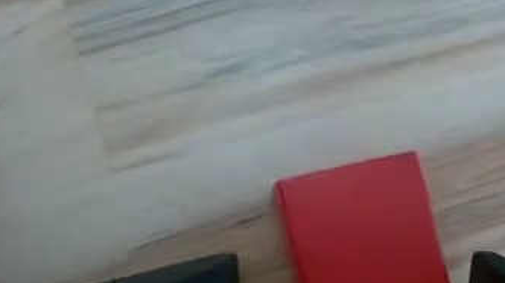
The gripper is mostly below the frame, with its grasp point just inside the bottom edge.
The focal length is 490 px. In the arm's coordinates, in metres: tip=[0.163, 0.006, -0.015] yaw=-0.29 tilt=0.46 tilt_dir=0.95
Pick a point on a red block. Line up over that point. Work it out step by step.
Red block: pixel (367, 259)
Going straight down, the gripper lands at: (348, 276)
Gap right in the picture ≈ 0.002 m
Gap up in the picture ≈ 0.005 m
Picture right, in the arm's axes = (cos(yaw), sin(yaw)) = (cos(-0.29), sin(-0.29)) = (0.958, -0.286)
Picture up, in the arm's axes = (-sin(yaw), cos(yaw)) = (0.286, 0.958)
Move = gap right · picture right + gap up · picture up = 0.002 · (0.958, -0.286) + 0.005 · (0.286, 0.958) = (0.003, 0.004) m
New position = tip + move = (0.163, 0.006) + (0.003, 0.004) = (0.166, 0.010) m
Length of the move = √(0.003² + 0.004²) = 0.005 m
Lined up before the move (within 0.02 m)? 0.005 < 0.02, so yes
